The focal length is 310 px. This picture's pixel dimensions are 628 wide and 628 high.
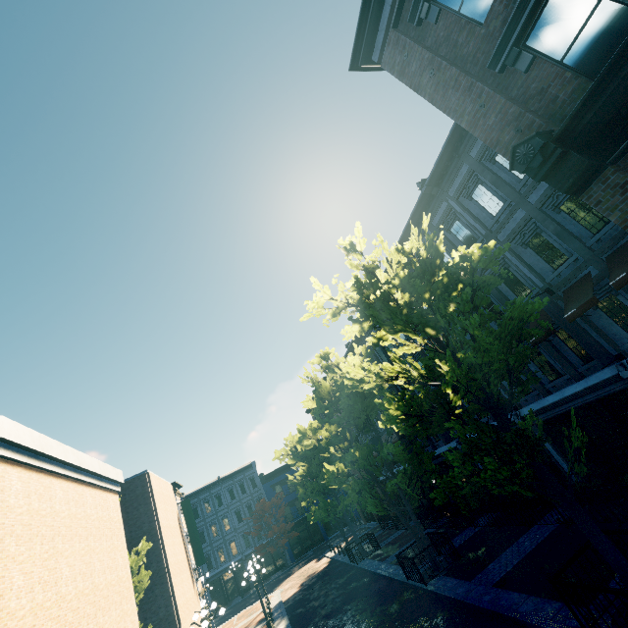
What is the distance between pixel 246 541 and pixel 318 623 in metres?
30.6

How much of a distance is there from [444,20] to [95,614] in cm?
2017

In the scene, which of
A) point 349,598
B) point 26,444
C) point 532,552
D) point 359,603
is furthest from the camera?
point 349,598

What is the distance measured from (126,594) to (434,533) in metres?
13.6

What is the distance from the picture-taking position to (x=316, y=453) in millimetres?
25359

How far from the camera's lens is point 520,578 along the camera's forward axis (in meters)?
9.87

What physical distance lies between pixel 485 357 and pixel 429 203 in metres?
10.1

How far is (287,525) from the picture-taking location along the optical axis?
41.3m

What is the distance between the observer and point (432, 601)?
11.8 m

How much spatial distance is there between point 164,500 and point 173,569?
4802mm

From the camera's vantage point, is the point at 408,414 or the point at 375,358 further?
the point at 375,358

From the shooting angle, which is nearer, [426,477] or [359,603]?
[426,477]

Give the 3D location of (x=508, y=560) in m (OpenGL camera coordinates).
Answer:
(6.94, -8.80, -11.20)

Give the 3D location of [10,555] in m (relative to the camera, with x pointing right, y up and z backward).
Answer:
(-7.44, -5.92, -7.69)

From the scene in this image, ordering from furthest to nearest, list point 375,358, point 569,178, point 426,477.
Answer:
point 375,358 → point 426,477 → point 569,178

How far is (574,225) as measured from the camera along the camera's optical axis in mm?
10164

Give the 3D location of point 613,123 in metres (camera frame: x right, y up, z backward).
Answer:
(5.39, 3.43, -5.65)

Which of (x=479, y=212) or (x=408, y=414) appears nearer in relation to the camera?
(x=408, y=414)

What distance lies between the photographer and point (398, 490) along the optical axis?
15.0 meters

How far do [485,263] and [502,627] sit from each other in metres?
9.75

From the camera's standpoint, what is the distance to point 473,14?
285 inches

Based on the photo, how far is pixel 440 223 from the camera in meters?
14.7

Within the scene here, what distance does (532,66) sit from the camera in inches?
254
